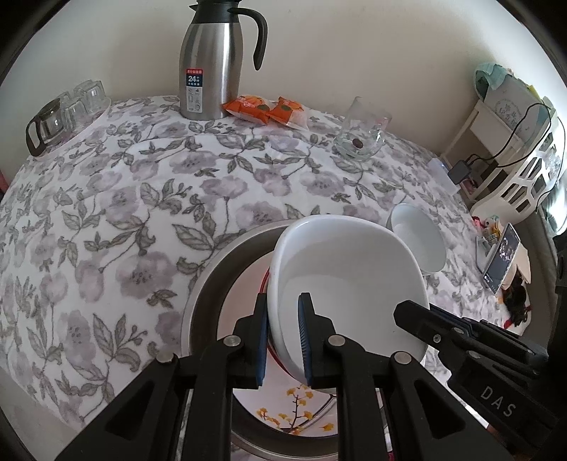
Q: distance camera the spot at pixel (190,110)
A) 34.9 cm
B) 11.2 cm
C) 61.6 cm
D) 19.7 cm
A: A
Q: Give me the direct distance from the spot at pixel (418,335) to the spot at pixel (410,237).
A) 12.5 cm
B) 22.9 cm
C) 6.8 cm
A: B
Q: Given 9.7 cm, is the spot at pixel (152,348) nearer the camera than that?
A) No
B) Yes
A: A
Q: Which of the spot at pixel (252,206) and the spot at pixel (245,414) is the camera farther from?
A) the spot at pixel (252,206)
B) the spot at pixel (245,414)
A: A
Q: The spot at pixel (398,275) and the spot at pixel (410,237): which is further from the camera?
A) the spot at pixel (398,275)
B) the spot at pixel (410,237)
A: B
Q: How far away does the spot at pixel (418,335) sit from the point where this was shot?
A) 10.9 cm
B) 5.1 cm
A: A
